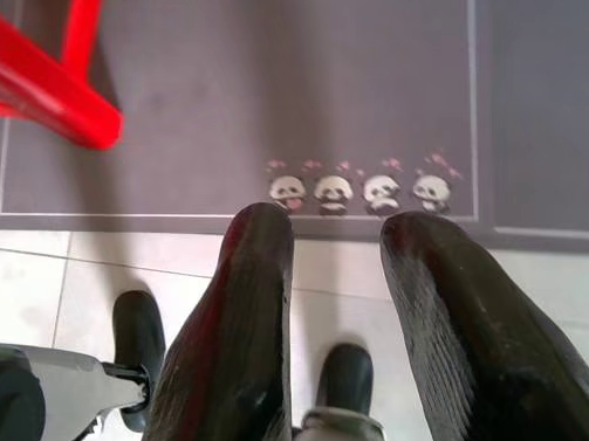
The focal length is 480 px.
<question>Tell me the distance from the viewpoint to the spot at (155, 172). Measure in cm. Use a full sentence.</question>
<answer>The z-distance from the camera to the spot at (155, 172) is 69.8 cm.</answer>
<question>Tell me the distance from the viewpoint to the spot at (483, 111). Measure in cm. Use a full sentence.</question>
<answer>The z-distance from the camera to the spot at (483, 111) is 63.8 cm.</answer>
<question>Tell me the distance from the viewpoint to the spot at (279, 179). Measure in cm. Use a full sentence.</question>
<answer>The z-distance from the camera to the spot at (279, 179) is 66.8 cm.</answer>
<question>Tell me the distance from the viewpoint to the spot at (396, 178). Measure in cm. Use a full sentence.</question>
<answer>The z-distance from the camera to the spot at (396, 178) is 64.4 cm.</answer>
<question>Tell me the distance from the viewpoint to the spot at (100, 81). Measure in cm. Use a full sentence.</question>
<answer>The z-distance from the camera to the spot at (100, 81) is 72.3 cm.</answer>
